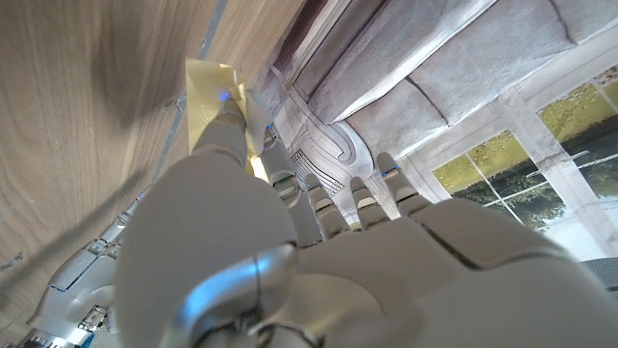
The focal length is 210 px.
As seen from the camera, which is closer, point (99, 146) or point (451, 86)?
point (99, 146)

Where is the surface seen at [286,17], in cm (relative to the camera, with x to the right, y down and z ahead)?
(-3.4, -27.8, 40.2)

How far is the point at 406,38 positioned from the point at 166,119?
0.41 m

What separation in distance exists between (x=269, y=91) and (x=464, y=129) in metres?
0.46

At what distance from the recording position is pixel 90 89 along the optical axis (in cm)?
16.0

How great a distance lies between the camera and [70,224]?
0.954ft

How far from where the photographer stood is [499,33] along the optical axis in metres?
0.34

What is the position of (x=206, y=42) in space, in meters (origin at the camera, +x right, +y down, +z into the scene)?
(-0.111, -0.142, 0.242)

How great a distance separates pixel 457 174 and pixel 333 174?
0.30 meters

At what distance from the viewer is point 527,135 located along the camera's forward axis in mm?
403

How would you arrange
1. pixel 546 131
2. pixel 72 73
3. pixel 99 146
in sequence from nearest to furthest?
pixel 72 73 → pixel 99 146 → pixel 546 131

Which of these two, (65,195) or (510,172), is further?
(510,172)

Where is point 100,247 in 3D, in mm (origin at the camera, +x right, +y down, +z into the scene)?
(-283, 87, 299)

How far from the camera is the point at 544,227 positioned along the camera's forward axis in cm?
48.7

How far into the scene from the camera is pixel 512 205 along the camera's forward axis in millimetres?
468

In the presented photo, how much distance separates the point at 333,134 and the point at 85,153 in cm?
45.8

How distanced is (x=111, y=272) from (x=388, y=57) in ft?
1.79

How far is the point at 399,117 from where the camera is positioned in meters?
0.49

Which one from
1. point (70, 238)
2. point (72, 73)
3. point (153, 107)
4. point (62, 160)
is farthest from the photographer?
point (70, 238)

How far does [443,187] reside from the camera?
0.51 metres

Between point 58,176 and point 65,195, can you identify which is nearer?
point 58,176

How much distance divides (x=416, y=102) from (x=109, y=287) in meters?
0.60

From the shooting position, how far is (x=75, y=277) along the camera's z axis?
0.28 meters
